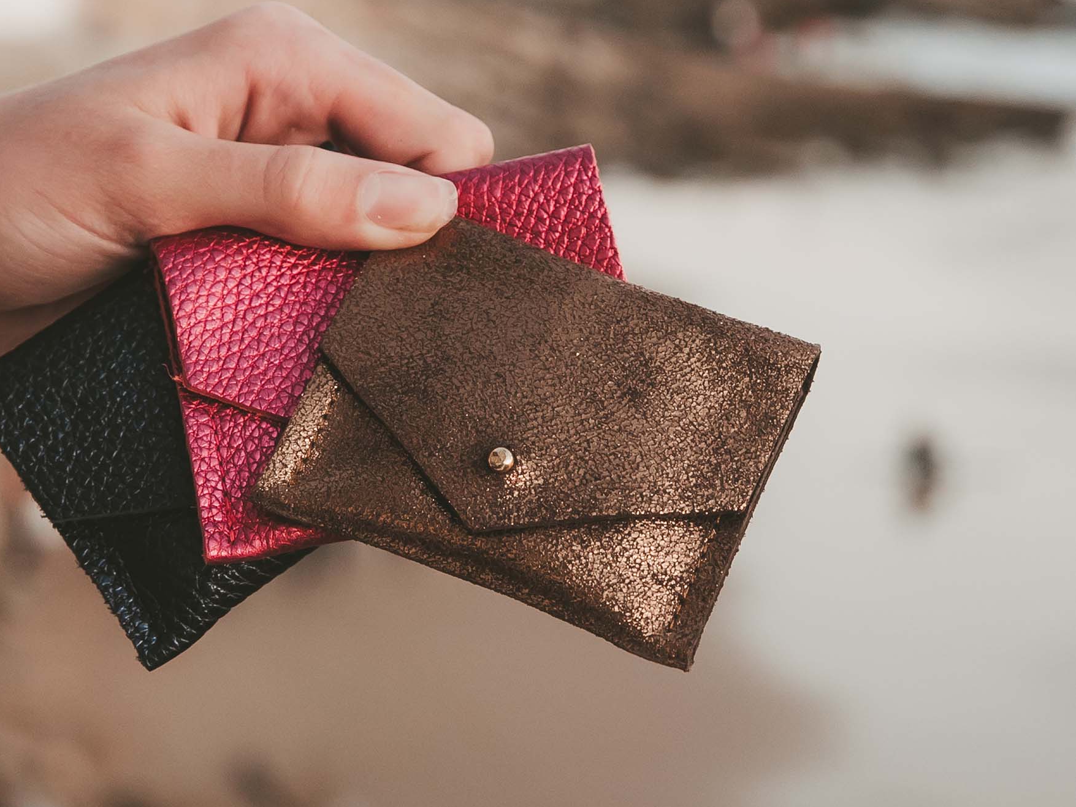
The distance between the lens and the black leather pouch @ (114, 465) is 15.8 in.
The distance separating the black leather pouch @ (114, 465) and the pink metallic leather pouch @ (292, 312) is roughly 2.2 in.
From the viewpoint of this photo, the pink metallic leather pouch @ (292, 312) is 15.7 in away.
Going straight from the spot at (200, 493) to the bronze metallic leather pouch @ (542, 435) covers 3.1 in.
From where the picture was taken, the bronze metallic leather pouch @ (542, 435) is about 14.8 in away.
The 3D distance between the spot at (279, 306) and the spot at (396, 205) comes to 1.4 in.
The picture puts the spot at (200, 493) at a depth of 15.1 in.
